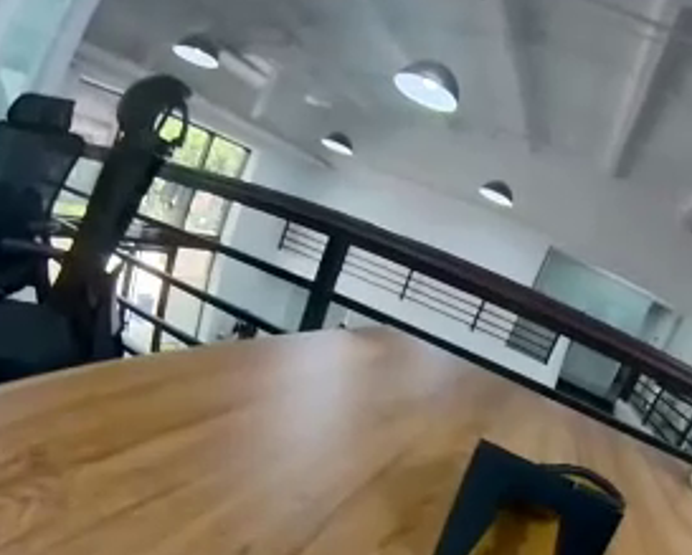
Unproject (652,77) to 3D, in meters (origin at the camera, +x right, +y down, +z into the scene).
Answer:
(2.523, -2.111, 2.829)

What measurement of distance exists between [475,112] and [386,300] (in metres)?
2.991

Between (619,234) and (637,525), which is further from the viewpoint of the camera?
(619,234)

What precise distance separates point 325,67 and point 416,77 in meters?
3.017

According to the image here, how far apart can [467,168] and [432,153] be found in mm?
595

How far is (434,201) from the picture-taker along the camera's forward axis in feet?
19.382

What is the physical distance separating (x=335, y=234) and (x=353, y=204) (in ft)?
17.486

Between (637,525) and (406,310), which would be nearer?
(637,525)

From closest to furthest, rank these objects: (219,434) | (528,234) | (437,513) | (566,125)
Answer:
(437,513) → (219,434) → (566,125) → (528,234)

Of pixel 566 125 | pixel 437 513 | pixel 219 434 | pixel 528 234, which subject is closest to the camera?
pixel 437 513

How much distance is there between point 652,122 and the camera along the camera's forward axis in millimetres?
3455

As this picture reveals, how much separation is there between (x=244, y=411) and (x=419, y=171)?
6.013 meters

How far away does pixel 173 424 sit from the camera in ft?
1.135

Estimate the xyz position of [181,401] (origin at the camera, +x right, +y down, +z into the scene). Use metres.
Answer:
(-0.168, 0.111, 0.389)

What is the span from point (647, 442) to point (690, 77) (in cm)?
371.3

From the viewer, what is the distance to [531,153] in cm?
528.9

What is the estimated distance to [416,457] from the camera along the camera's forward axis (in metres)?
0.386

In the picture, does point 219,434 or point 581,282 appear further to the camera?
point 581,282

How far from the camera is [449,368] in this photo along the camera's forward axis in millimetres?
772

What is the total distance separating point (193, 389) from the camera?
16.59 inches

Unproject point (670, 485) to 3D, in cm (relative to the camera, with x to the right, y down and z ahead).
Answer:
(55.0, 34.9, 43.7)

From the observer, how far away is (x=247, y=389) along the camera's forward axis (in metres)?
0.454

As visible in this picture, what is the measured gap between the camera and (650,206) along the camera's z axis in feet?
14.658
